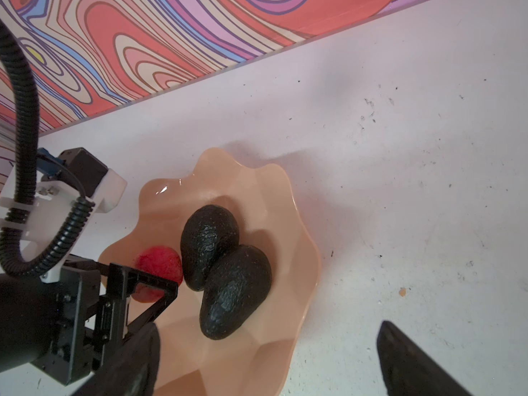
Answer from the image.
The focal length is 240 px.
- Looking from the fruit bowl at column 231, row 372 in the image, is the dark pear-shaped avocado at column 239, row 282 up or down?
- Up.
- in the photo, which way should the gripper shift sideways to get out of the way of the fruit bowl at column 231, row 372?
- Right.
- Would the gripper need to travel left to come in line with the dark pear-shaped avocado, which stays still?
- Yep.
